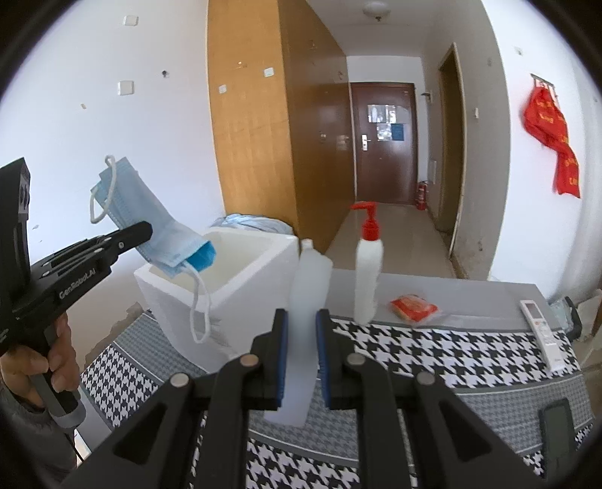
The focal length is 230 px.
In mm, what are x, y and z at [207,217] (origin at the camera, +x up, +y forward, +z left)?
(265, 1492, 648)

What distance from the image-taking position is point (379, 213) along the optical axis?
315.2 centimetres

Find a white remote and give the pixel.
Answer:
(542, 331)

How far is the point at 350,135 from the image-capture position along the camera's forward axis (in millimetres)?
3005

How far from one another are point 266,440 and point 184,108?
5.245ft

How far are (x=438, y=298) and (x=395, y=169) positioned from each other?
3.45m

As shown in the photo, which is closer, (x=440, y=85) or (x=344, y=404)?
(x=344, y=404)

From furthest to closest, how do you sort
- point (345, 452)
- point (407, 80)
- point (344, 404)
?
point (407, 80) > point (345, 452) > point (344, 404)

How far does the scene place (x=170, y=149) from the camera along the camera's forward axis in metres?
1.09

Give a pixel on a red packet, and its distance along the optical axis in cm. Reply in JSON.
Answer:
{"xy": [414, 307], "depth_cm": 35.8}

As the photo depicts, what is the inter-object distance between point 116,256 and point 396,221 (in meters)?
3.08

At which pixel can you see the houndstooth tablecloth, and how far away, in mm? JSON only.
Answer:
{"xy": [432, 361], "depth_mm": 277}

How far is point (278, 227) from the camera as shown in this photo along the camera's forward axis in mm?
1433

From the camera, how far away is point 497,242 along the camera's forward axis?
3.129ft

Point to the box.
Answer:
(225, 285)

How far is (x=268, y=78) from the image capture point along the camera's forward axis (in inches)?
42.62

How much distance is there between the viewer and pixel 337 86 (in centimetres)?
219.1

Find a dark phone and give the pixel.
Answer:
(556, 429)

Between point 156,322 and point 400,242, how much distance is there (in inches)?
91.86

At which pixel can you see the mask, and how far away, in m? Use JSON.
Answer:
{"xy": [158, 229], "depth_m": 0.187}

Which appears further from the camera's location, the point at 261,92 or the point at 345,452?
the point at 261,92

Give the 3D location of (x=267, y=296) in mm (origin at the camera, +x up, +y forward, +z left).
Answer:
(-47, 270, 40)

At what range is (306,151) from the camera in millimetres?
1520
